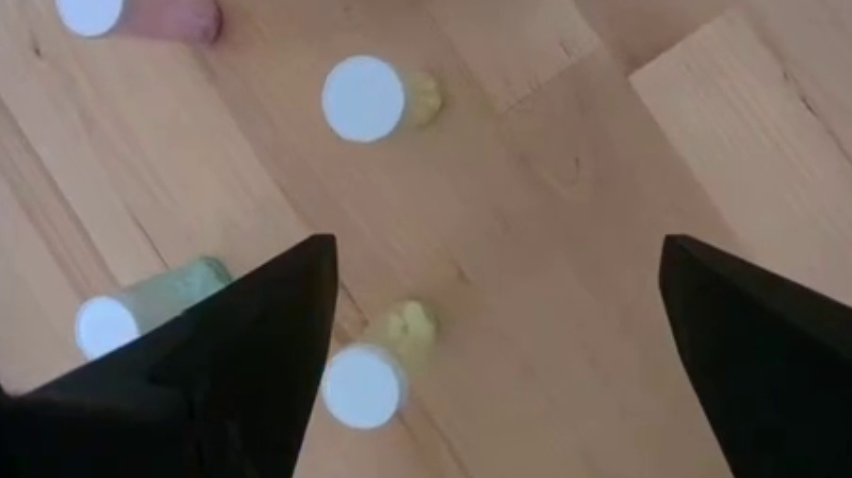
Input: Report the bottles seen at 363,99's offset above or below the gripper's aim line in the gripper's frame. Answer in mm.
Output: 8 mm up
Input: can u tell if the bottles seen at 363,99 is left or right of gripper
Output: Left
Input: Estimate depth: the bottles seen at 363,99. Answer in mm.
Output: About 184 mm
